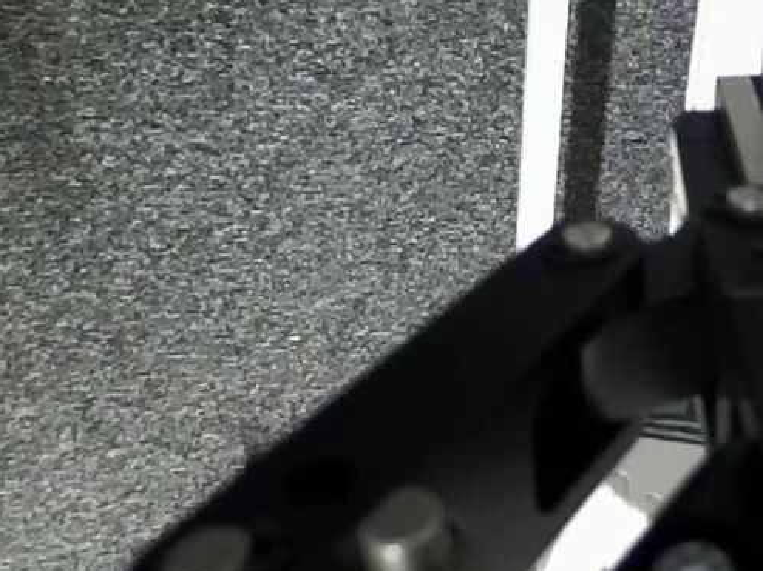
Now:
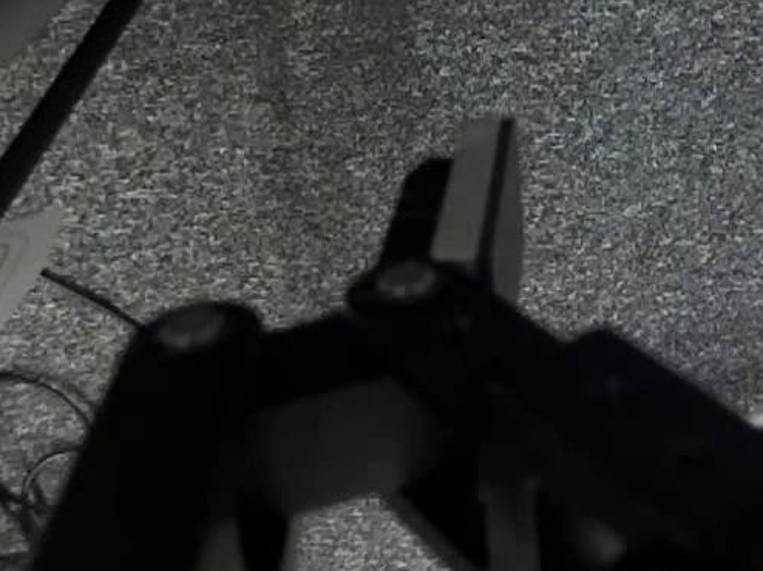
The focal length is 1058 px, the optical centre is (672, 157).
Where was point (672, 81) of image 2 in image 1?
[370, 174]
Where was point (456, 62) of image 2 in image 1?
[122, 151]
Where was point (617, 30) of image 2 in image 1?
[309, 123]
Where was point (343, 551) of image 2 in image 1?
out of view
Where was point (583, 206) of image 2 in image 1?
[268, 299]
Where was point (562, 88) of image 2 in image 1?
[247, 180]
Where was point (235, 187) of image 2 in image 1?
out of view
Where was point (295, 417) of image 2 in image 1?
on the gripper
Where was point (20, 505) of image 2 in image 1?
out of view
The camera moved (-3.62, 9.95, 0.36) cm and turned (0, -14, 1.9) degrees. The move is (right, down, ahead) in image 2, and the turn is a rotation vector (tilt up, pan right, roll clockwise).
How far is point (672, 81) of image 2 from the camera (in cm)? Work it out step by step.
Match in image 1: (370, 174)
Lens distortion: small
With the camera's turn undone = (370, 174) rotated by (0, 14, -1.9) degrees = (637, 179)
Shift in y = 179 - 81 = 98 px
Pixels from centre = 179 - 157 = 22 px
Depth = (focal length * move down - pixels from centre * move ahead) / shift = (1058 * 9.95 - 22 * 0.36) / 98 = (10527.1 - 7.92) / 98 = 10519.18 / 98 = 107.3 cm
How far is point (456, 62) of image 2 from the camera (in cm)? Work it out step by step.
Match in image 1: (122, 151)
Lens distortion: small
With the camera's turn undone = (122, 151) rotated by (0, 14, -1.9) degrees = (419, 164)
Shift in y = 164 - 62 = 102 px
Pixels from centre = 164 - 157 = 7 px
Depth = (focal length * move down - pixels from centre * move ahead) / shift = (1058 * 9.95 - 7 * 0.36) / 102 = (10527.1 - 2.52) / 102 = 10524.58 / 102 = 103.2 cm
